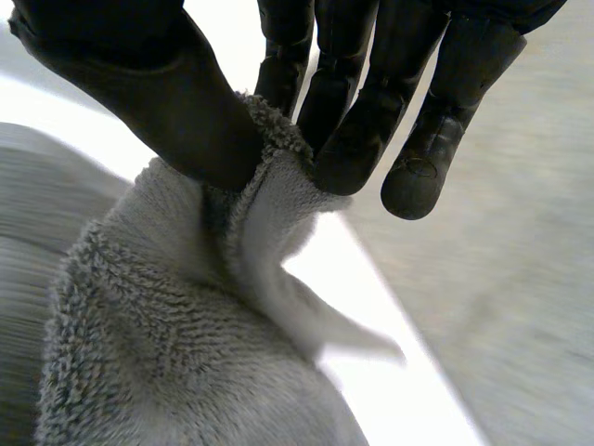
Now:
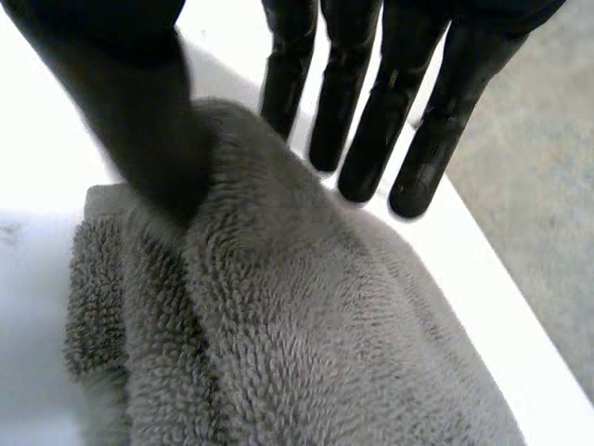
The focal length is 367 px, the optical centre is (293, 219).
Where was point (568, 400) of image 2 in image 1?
[403, 329]
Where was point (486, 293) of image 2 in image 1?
[333, 247]
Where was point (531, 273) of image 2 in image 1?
[375, 224]
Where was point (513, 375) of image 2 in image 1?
[353, 317]
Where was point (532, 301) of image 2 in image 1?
[377, 249]
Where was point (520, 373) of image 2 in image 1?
[360, 314]
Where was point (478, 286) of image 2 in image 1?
[325, 242]
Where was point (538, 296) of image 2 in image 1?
[382, 243]
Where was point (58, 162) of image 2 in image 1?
out of view
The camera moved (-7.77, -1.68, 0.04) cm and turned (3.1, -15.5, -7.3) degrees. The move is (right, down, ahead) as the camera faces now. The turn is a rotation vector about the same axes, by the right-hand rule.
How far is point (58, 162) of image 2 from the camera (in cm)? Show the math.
Same point in image 1: out of view, so can't triangulate
Depth ≈ 31.6 cm
